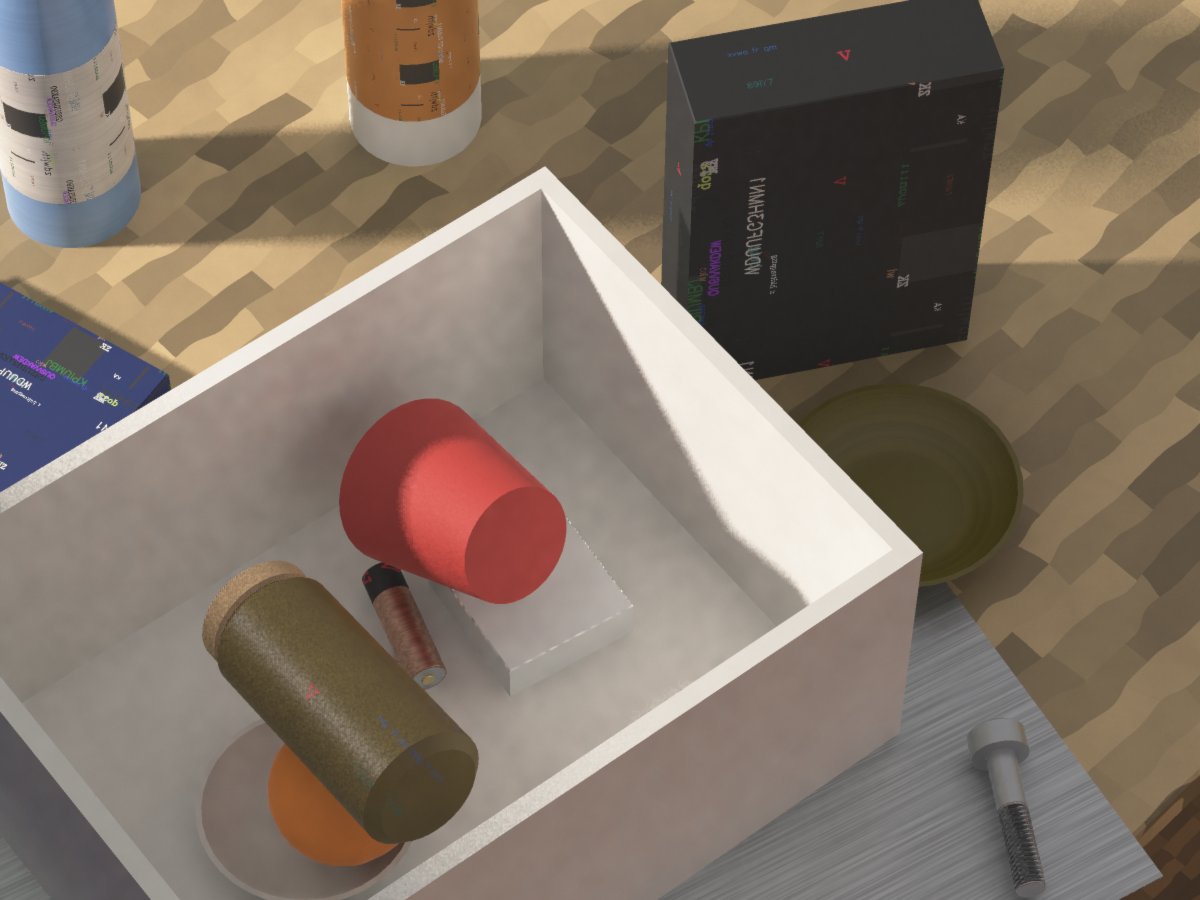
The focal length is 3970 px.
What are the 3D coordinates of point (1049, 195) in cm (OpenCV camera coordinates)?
(25.5, -14.4, 225.5)

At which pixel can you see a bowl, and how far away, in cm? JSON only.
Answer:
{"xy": [926, 470], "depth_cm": 214.0}

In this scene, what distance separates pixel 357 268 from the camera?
222.2cm

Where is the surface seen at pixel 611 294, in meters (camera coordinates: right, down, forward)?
(0.006, -0.080, 2.034)

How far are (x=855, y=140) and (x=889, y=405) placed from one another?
0.184m

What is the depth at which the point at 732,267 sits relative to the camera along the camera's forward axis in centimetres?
208.9

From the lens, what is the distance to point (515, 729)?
204.8 centimetres

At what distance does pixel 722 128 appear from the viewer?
1.991 meters

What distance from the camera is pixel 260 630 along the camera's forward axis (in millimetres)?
1918

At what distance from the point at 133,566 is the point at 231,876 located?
0.173m

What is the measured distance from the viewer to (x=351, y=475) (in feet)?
6.641

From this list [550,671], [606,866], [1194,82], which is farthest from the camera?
[1194,82]

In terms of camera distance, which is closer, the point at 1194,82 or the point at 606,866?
the point at 606,866

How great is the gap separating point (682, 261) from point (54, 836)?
459 millimetres

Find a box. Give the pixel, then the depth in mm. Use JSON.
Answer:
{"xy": [830, 182], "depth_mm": 2048}

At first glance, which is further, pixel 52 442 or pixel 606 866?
pixel 52 442

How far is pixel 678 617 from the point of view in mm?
2087

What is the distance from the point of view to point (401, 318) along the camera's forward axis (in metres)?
2.037

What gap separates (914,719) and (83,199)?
54.6 centimetres
